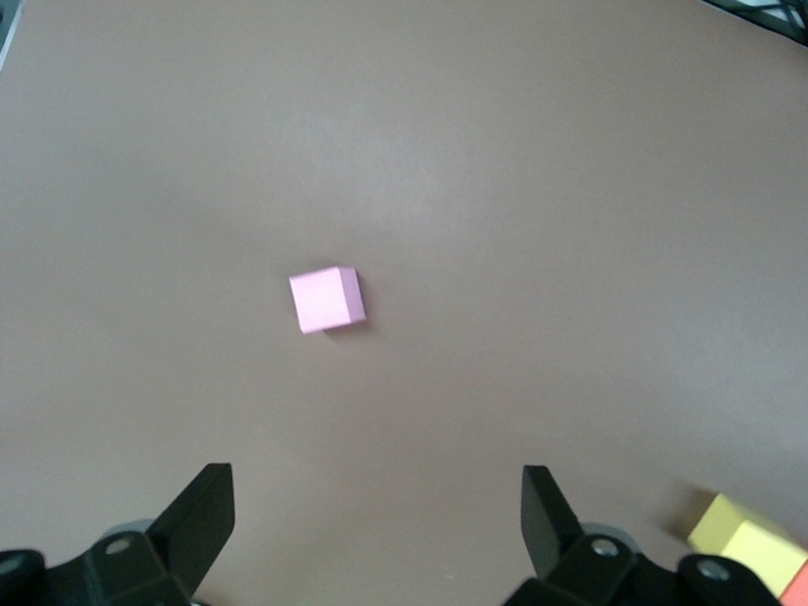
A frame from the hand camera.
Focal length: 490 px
Determine the physical width of the loose pink block @ (327, 299). Use centimetres. A rough figure will do. Reply in plain English.
Roughly 8 cm.
